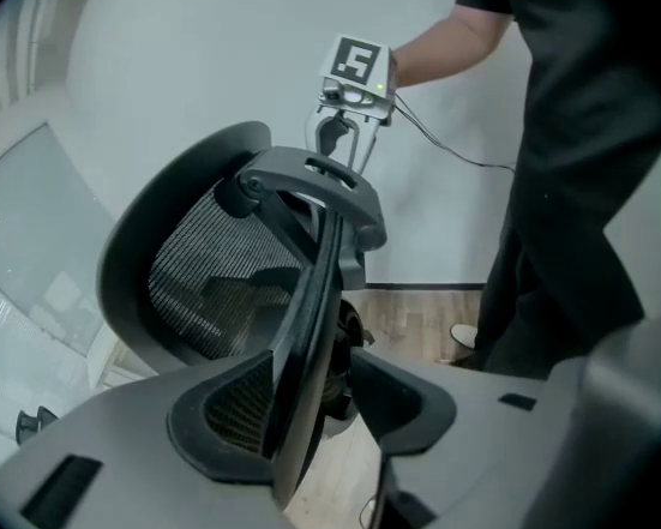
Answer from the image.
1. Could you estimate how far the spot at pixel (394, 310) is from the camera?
111.3 cm.
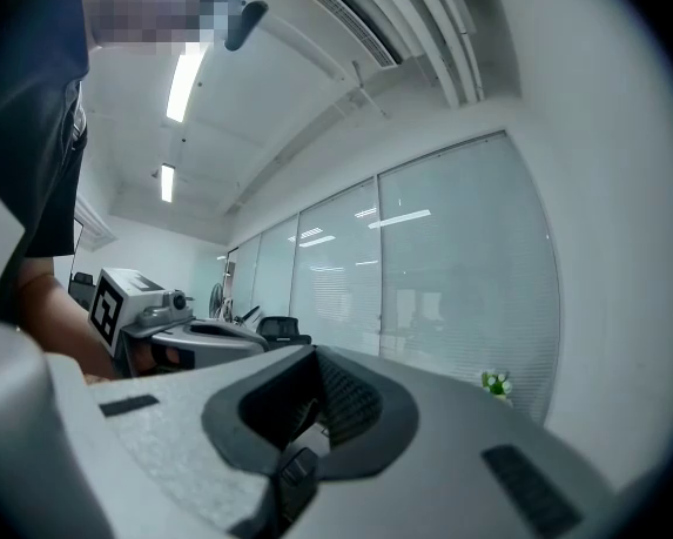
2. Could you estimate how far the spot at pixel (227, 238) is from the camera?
404.0 cm.
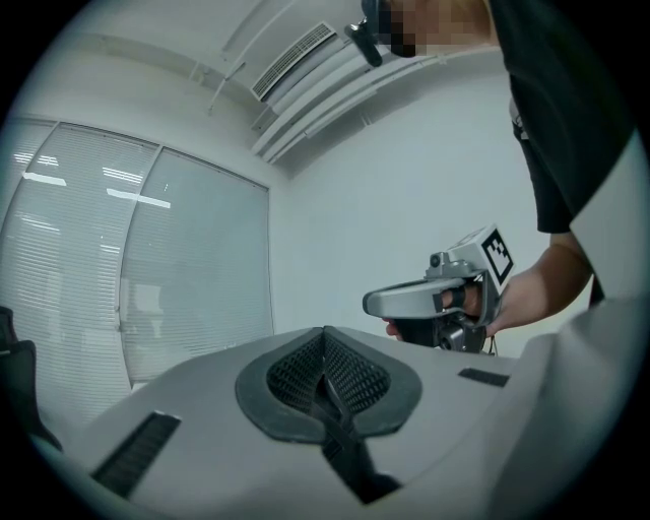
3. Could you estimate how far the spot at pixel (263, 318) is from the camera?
113.9 cm.
